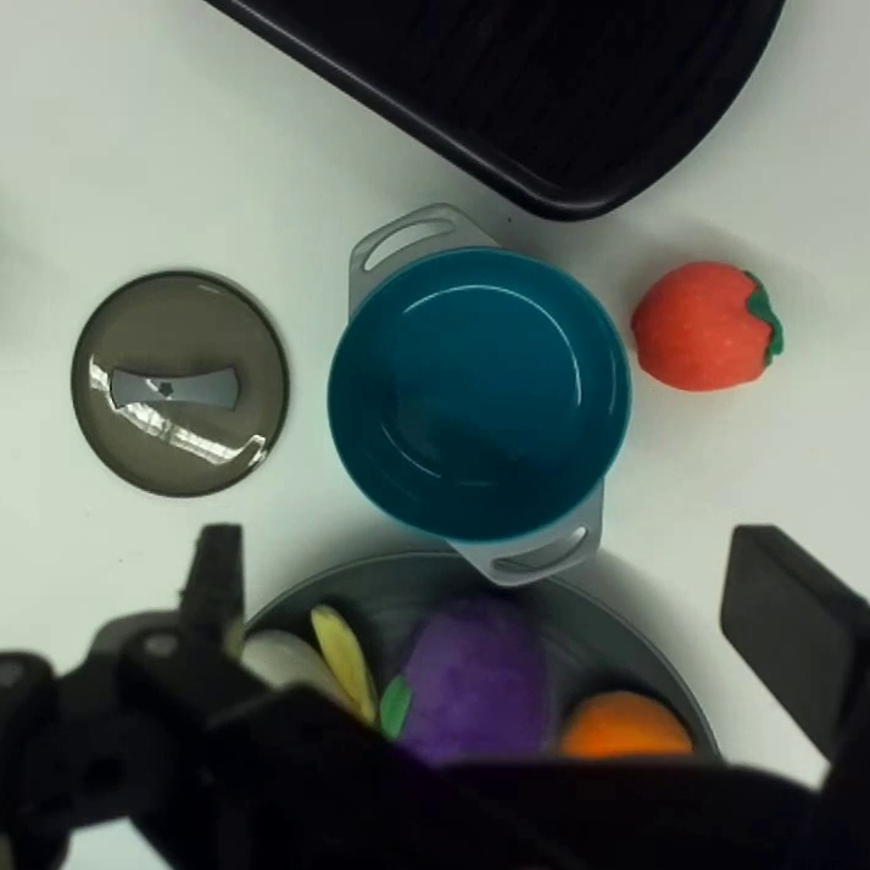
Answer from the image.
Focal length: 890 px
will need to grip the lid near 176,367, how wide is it approx. 111 mm
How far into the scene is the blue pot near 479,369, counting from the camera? approx. 402 mm
